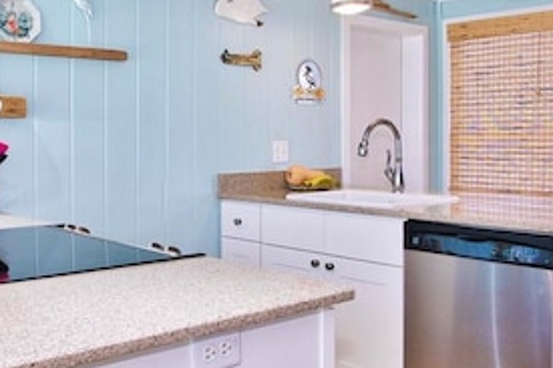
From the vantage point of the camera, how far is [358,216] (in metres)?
3.01

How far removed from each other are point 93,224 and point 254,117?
3.65 feet

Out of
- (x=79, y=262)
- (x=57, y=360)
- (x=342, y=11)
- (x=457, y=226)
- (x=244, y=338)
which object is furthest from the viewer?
(x=342, y=11)

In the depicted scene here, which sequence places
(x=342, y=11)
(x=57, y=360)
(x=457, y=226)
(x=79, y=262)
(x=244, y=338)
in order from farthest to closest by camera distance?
(x=342, y=11) > (x=457, y=226) > (x=79, y=262) > (x=244, y=338) > (x=57, y=360)

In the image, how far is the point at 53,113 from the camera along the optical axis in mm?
2844

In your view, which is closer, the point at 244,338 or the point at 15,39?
the point at 244,338

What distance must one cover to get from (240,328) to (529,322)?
156cm

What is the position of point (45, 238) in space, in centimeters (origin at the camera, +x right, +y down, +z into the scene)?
(-67, 16, 196)

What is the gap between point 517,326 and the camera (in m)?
2.59

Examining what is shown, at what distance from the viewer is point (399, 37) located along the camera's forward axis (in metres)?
4.81

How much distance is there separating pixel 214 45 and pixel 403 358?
171cm

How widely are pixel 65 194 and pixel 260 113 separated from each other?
48.7 inches

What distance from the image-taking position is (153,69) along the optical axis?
3.21 m

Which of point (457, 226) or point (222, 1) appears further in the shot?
point (222, 1)

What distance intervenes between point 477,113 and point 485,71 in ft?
0.91

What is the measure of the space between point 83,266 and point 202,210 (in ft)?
6.31

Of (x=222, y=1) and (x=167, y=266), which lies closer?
(x=167, y=266)

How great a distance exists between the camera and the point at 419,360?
291 centimetres

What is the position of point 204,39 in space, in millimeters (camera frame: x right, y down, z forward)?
(-369, -727, 3436)

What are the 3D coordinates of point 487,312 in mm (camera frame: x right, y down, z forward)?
(740, 453, 2662)

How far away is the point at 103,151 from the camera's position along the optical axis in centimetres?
303

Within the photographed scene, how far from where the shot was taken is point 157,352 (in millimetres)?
1198

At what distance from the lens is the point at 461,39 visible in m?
4.79
